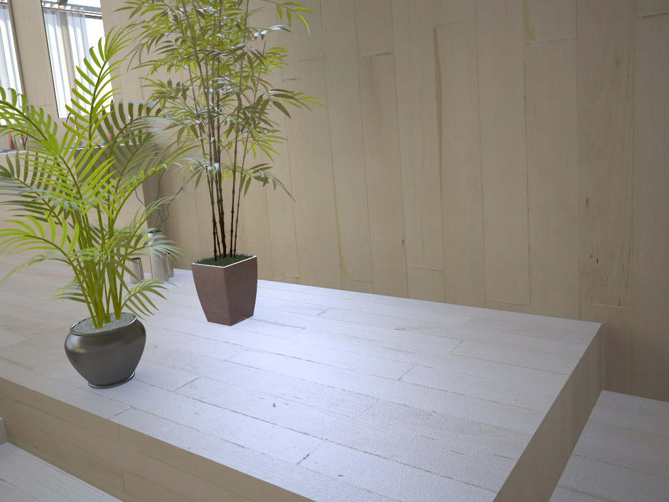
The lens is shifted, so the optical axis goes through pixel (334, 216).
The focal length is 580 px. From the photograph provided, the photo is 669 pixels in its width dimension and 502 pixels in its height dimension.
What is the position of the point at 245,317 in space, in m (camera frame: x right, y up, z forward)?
(-0.39, -0.44, 2.51)

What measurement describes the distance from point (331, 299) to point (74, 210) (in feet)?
4.53

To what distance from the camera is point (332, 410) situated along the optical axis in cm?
166

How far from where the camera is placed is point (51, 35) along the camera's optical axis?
3.88 m

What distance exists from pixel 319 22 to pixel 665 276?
176cm

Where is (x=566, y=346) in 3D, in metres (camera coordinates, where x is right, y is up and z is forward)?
(0.79, -0.45, 1.98)

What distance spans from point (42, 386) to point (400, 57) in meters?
1.85

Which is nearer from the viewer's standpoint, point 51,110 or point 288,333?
point 288,333

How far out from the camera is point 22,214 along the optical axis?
167 inches

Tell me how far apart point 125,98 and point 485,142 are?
2.29 m

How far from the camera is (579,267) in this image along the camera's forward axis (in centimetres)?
218

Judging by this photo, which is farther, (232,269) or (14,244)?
(14,244)

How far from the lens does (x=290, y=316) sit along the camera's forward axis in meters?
2.51

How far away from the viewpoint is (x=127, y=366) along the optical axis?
1.91 meters

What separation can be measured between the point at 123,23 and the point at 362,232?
1975 millimetres

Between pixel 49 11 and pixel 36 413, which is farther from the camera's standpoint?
pixel 49 11

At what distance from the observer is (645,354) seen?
2101 millimetres

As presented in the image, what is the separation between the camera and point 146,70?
11.1ft

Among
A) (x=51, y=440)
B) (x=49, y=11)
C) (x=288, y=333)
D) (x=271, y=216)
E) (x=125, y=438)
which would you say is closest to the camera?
(x=125, y=438)

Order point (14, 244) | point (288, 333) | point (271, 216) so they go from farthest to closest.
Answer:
point (14, 244)
point (271, 216)
point (288, 333)

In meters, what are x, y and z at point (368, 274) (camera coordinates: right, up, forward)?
(0.16, -0.27, 2.74)

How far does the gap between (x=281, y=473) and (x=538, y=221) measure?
1.39 metres

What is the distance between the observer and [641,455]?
1.78 metres
